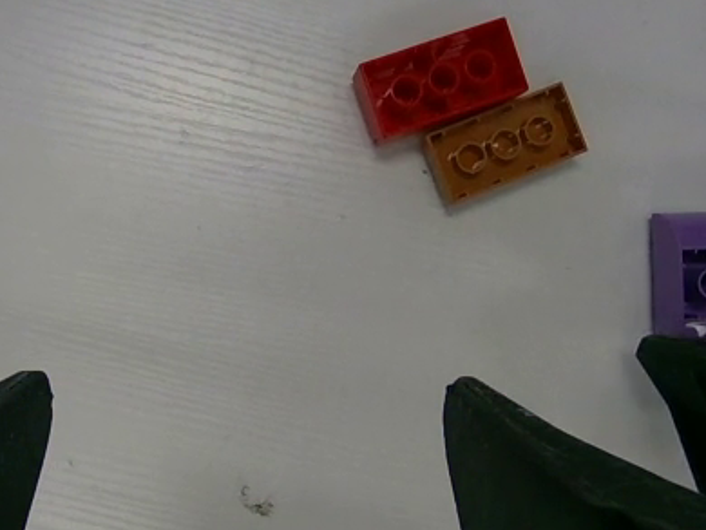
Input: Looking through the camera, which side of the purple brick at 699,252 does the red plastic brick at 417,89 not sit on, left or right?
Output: right
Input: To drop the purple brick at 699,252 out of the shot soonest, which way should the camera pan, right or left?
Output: left
